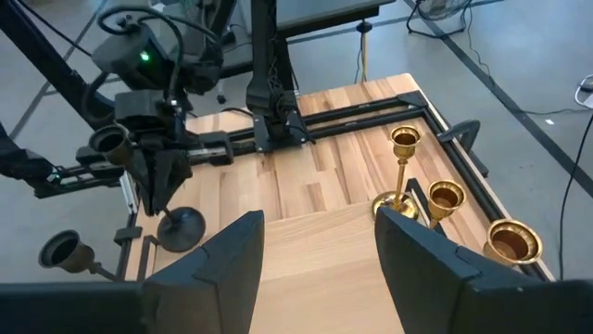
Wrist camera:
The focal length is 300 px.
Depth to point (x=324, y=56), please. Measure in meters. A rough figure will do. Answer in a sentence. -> I'd estimate 2.5 m.
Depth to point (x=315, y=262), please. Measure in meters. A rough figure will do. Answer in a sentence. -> I'd estimate 0.4 m.
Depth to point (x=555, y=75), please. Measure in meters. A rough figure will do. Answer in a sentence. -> I'd estimate 2.0 m.
